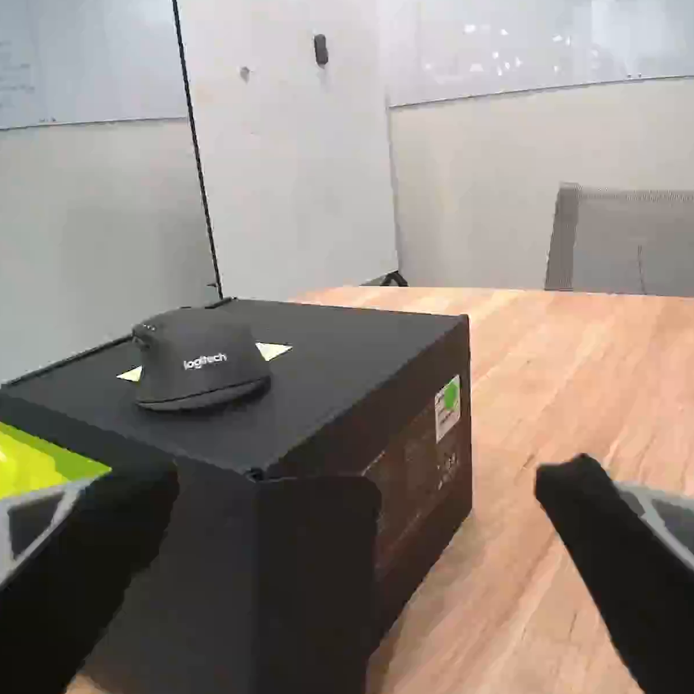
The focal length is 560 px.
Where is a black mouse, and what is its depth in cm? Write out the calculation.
Pixel: (200, 358)
Edges: (141, 362), (261, 354)
Apparent span = √((261 - 141)² + (362 - 354)²) = 120 px
Real span ≈ 6.0 cm
Distance from the camera = focal length × real span / apparent span = 560 × 6.0 / 120 = 28.0 cm
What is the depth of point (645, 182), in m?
2.352
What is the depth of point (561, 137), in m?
2.525
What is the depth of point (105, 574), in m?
0.084
